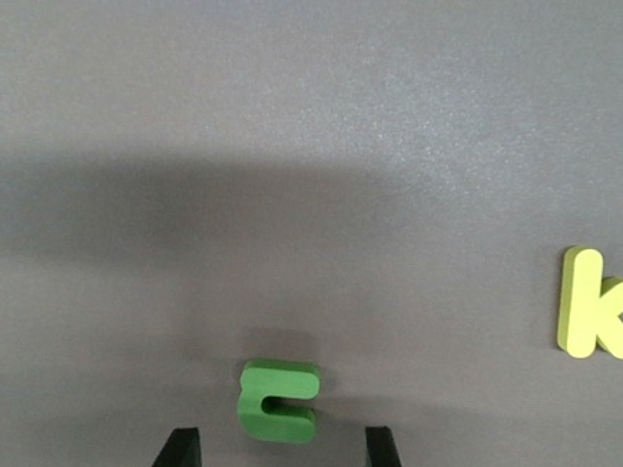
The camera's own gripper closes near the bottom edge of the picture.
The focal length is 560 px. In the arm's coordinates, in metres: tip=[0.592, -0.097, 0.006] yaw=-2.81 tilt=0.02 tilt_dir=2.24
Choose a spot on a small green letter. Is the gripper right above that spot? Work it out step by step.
Small green letter: at (268, 378)
Spot straight below the gripper: (282, 444)
Offset right in the image ≈ -0.004 m
Offset up in the image ≈ 0.022 m
Image right, in the arm's axes = (cos(yaw), sin(yaw)) = (cos(-2.81), sin(-2.81)) = (-0.946, -0.326)
Image up, in the arm's axes = (-sin(yaw), cos(yaw)) = (0.326, -0.946)
Move = offset right · image right + offset up · image up = -0.004 · (-0.946, -0.326) + 0.022 · (0.326, -0.946) = (0.011, -0.020) m
Target = tip + move = (0.592, -0.097) + (0.011, -0.020) = (0.603, -0.117) m
Length of the move = √(0.011² + (-0.020)²) = 0.023 m
Lined up (within 0.02 m)? 0.023 ≥ 0.02, so no
